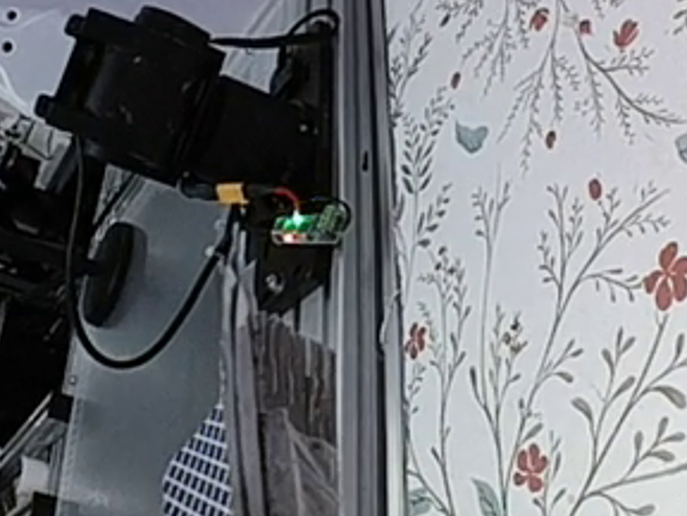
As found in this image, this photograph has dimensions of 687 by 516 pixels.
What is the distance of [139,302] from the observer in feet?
2.33

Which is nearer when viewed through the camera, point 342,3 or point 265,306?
point 265,306

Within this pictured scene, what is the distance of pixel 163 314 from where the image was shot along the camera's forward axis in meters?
0.64

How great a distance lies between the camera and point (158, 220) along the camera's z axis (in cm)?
74.2

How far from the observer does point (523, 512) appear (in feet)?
0.84

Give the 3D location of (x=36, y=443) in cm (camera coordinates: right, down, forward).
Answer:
(-34.0, 21.4, 85.6)

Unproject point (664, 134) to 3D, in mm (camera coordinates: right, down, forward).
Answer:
(106, -38, 251)

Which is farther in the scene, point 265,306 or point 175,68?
point 265,306

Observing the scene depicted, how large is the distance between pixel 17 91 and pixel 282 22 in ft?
0.88

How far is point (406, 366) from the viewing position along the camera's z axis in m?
0.34

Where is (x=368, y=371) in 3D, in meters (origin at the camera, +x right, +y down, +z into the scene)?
(0.011, 0.051, 0.362)

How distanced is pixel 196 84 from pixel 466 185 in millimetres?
163

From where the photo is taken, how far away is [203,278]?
57.1cm

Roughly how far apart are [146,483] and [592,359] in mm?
393

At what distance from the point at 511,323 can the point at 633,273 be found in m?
0.06

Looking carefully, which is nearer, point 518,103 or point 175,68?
point 518,103

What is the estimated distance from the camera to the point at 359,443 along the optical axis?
35.3cm

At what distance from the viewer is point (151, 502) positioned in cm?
53.3

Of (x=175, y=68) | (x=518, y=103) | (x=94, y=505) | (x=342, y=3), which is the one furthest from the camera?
(x=94, y=505)

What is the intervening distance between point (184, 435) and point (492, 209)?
28.6cm

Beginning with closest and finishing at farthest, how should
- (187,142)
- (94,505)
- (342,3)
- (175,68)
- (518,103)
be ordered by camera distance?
(518,103) < (175,68) < (187,142) < (342,3) < (94,505)

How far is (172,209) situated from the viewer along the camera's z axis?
0.72 m

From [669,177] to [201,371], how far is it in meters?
0.36
